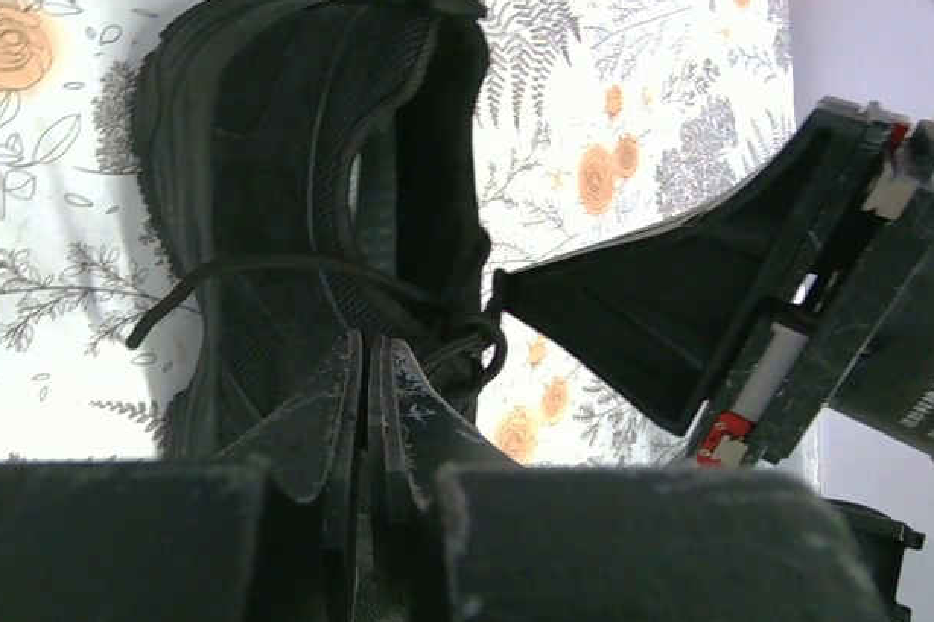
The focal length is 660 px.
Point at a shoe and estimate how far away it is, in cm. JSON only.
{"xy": [301, 110], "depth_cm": 17.3}
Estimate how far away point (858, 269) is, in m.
0.149
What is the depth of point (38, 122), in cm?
20.6
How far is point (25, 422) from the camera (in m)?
0.207
